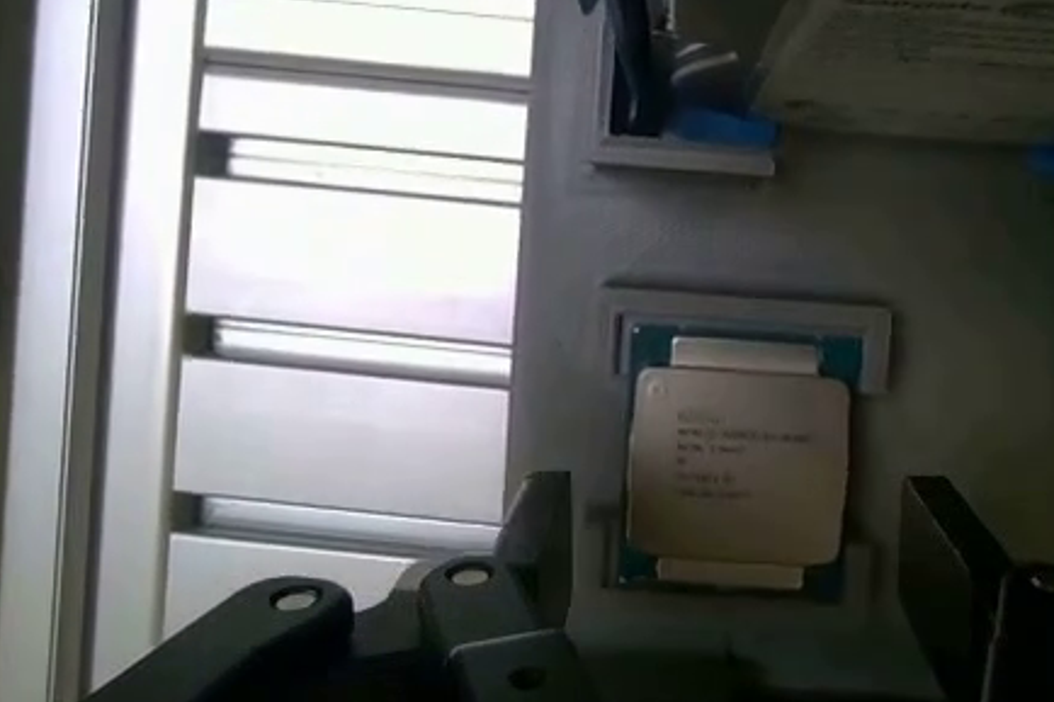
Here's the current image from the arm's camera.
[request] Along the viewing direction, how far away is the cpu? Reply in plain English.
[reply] It's roughly 18.6 cm from the lens.
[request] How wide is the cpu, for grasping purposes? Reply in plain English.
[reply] About 4.3 cm, judging by the image.
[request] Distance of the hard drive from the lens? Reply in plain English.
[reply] 9.9 cm.
